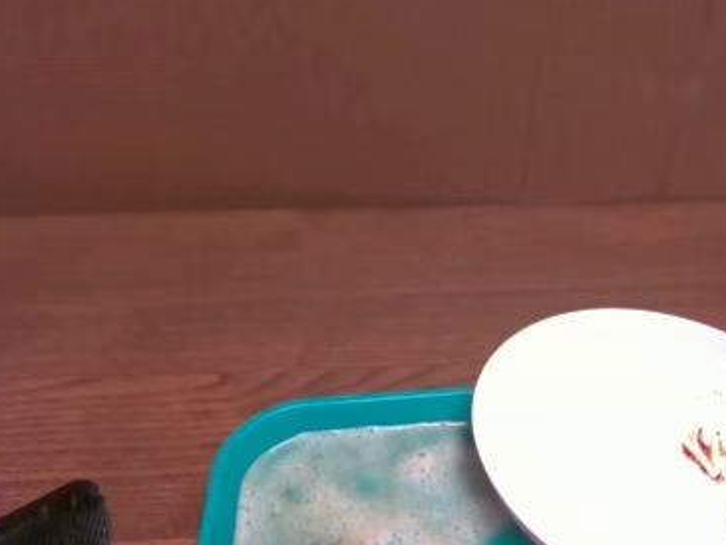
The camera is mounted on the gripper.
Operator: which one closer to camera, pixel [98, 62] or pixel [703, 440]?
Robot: pixel [703, 440]
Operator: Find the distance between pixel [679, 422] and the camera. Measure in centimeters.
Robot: 32.9
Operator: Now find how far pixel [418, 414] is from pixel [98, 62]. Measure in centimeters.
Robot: 42.6
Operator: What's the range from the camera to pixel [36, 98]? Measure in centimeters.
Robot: 59.2
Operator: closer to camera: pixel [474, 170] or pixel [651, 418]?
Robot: pixel [651, 418]
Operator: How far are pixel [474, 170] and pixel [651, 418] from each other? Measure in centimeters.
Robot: 33.3
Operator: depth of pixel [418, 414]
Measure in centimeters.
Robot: 34.4
